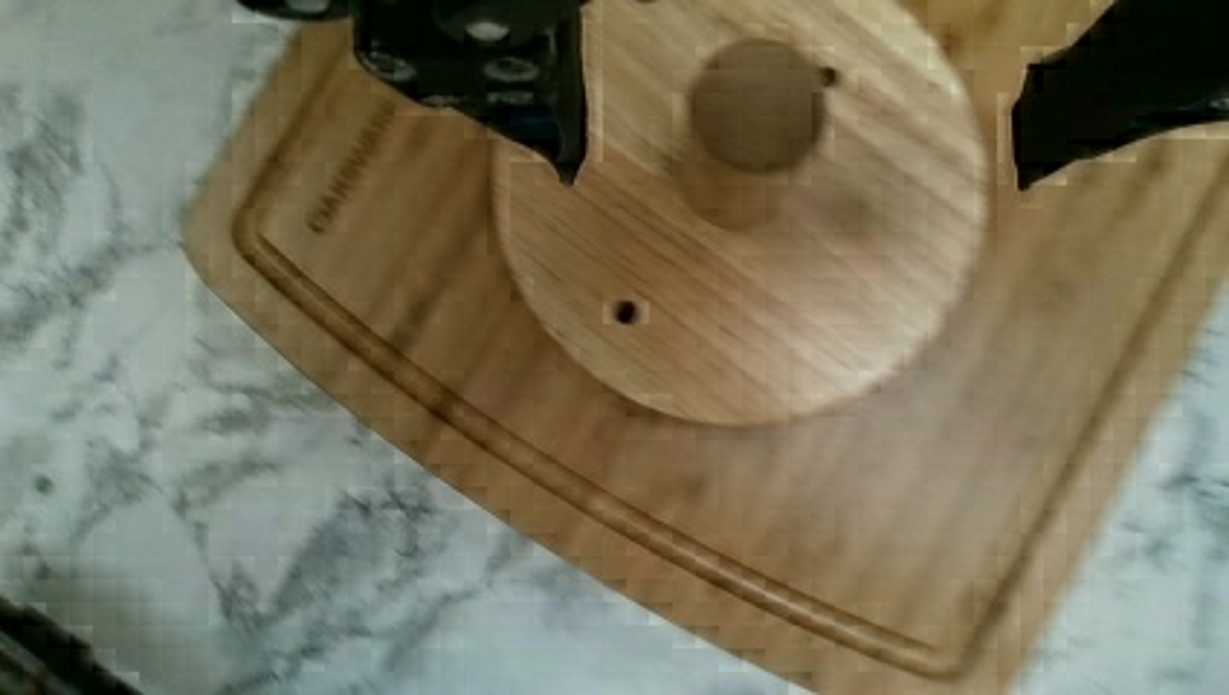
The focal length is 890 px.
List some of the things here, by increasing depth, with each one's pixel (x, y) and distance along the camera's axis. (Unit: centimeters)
round wooden lid: [775, 207]; 24.7 cm
wooden cutting board: [920, 534]; 27.4 cm

